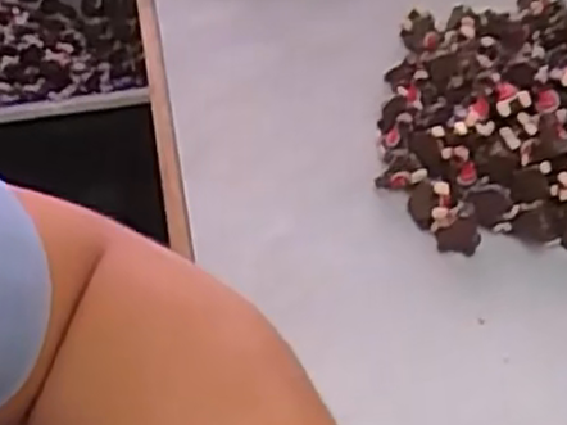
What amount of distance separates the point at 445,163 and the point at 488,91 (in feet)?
0.153

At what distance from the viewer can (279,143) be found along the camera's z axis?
525 millimetres

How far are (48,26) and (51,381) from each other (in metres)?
0.714

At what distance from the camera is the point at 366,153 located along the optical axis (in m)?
0.502

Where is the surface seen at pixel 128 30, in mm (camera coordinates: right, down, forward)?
(-164, -194, 1033)

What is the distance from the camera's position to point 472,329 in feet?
1.390

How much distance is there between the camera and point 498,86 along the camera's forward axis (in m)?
0.486

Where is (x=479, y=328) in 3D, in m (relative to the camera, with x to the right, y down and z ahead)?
(0.086, 0.051, 0.424)

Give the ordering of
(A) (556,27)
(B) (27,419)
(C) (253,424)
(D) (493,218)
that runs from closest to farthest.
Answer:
1. (C) (253,424)
2. (B) (27,419)
3. (D) (493,218)
4. (A) (556,27)

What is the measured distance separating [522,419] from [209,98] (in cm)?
26.4

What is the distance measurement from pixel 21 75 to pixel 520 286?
641 mm

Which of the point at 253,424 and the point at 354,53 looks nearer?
the point at 253,424

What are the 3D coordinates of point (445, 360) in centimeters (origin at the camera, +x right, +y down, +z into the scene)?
(6.9, 6.3, 41.4)

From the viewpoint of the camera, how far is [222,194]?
0.506 metres

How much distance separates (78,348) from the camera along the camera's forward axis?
0.349 m

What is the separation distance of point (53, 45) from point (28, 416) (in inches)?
26.77

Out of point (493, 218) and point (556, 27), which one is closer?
point (493, 218)

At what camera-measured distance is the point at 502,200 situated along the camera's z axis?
46.1 cm

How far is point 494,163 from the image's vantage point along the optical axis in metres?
0.474

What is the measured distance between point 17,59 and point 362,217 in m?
0.570

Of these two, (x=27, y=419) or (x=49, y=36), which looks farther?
(x=49, y=36)

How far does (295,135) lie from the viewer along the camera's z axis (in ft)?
1.720

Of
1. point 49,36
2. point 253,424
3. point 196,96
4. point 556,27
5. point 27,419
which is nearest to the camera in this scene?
point 253,424
